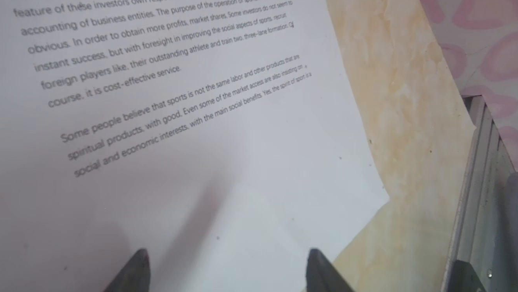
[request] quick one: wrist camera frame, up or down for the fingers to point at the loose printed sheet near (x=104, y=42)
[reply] Up
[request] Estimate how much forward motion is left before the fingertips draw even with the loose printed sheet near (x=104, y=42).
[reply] 5 cm
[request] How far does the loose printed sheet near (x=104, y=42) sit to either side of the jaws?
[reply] Left: 5 cm
